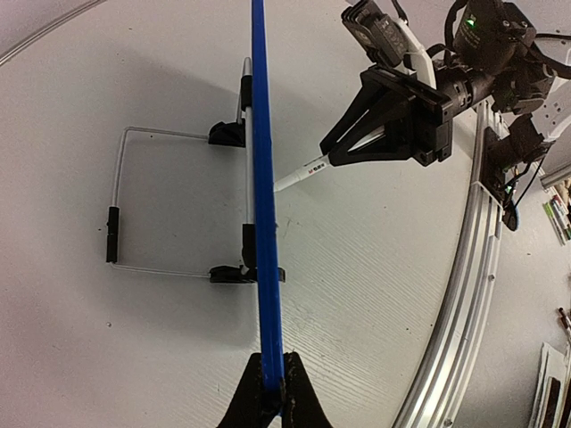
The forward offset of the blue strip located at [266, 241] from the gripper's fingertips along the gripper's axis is 1 centimeter.
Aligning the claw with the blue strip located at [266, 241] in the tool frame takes 4 mm left and 42 mm up.
